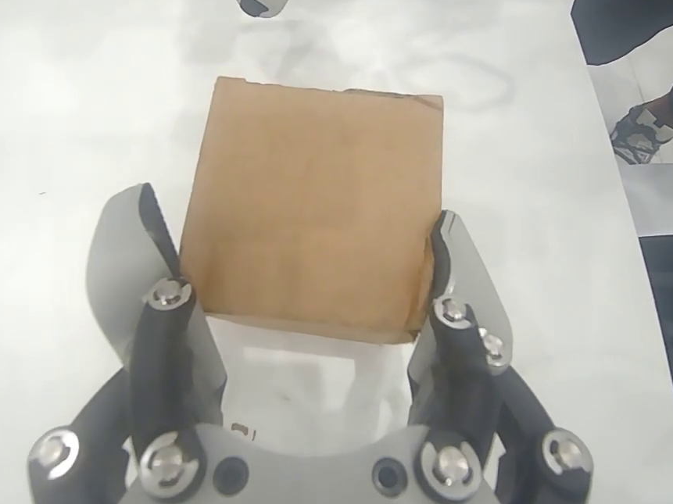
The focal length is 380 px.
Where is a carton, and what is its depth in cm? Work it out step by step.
Location: (314, 210)
Endpoints: (191, 194), (433, 223)
Size in pixels = √((433 − 191)² + (223 − 194)²) = 244 px
Actual size ≈ 7.9 cm
Depth = focal length × actual size / size in pixels = 380 × 7.9 / 244 = 12.3 cm
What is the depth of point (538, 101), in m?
0.23
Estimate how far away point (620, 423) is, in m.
0.17
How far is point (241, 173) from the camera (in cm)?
12.5
